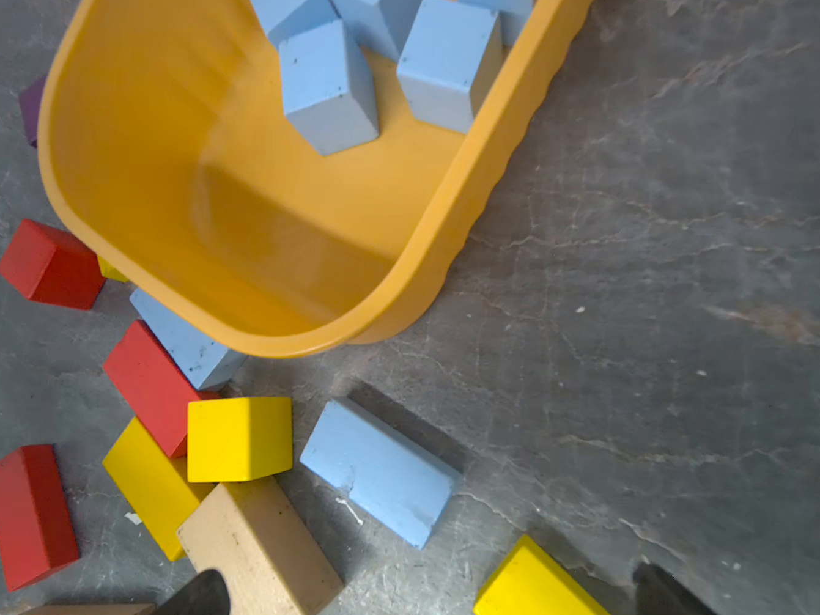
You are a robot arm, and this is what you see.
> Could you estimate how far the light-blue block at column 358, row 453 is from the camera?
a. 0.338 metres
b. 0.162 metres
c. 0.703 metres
b
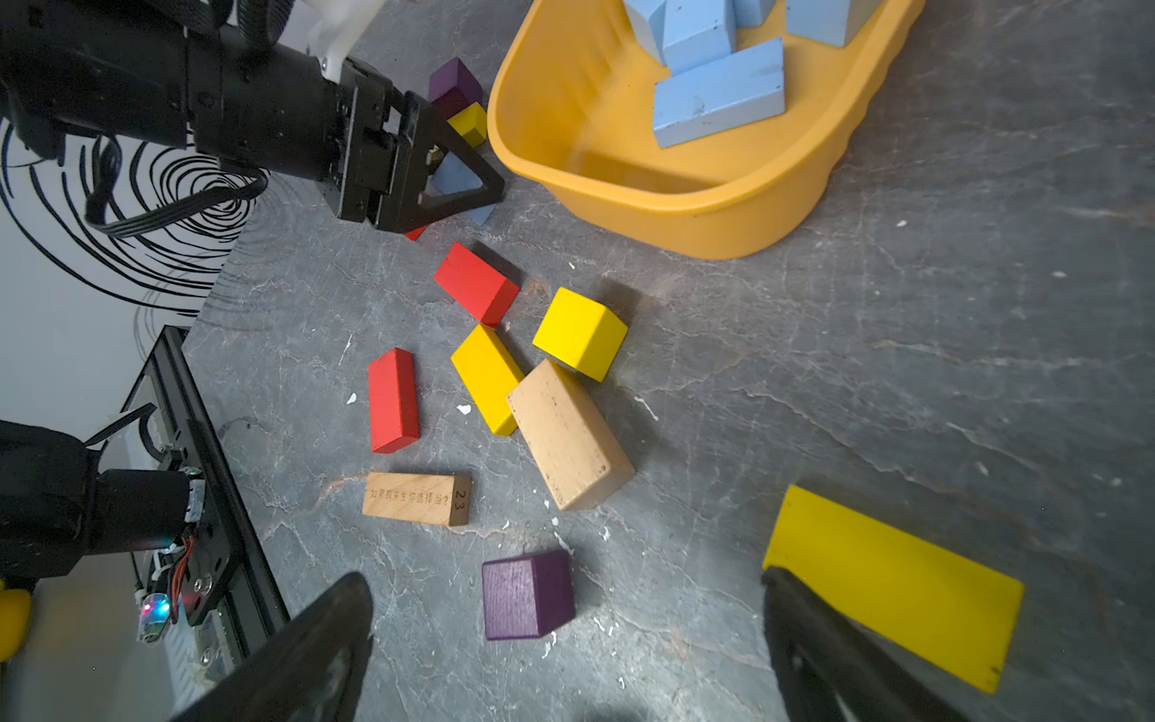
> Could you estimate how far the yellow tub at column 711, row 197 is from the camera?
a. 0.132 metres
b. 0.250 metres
a
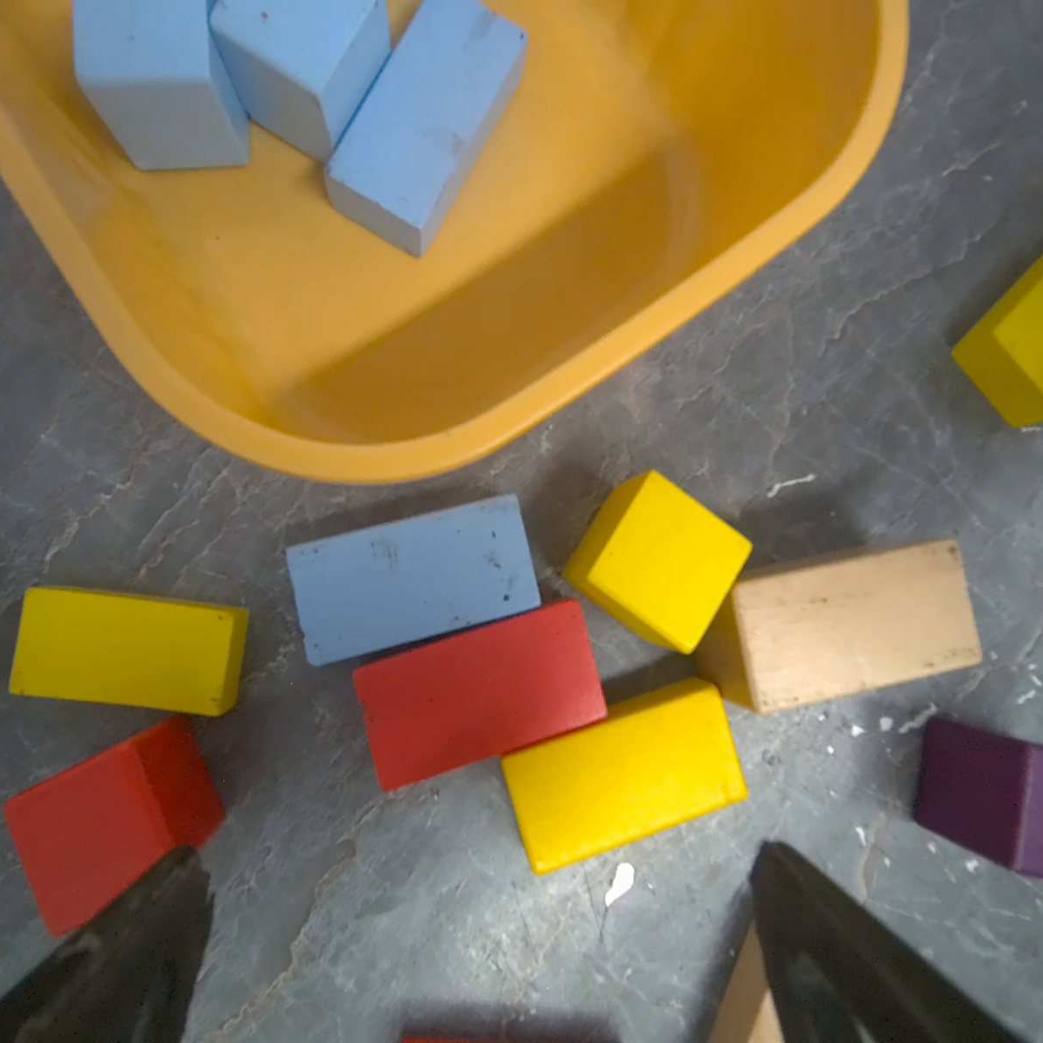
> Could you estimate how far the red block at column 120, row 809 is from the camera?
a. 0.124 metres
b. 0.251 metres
a
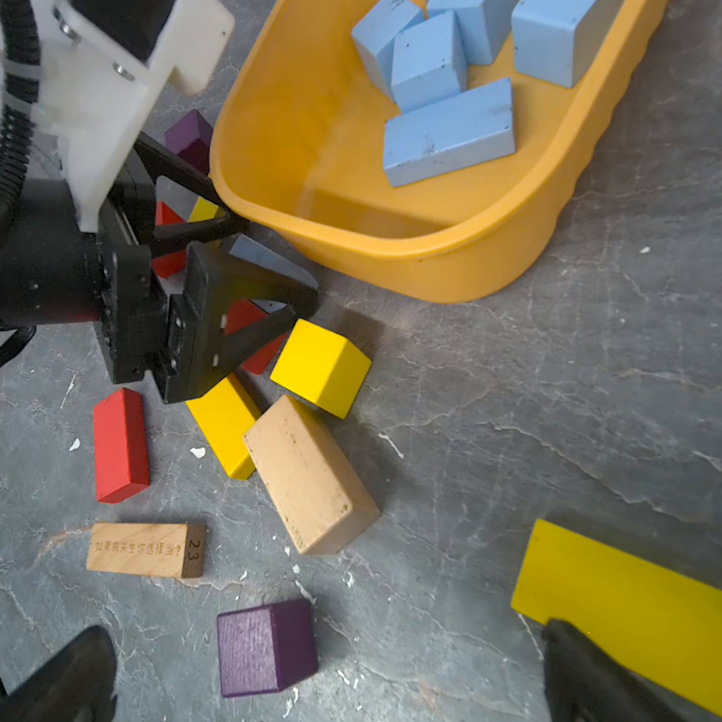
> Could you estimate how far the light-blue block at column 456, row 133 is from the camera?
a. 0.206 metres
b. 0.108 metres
a
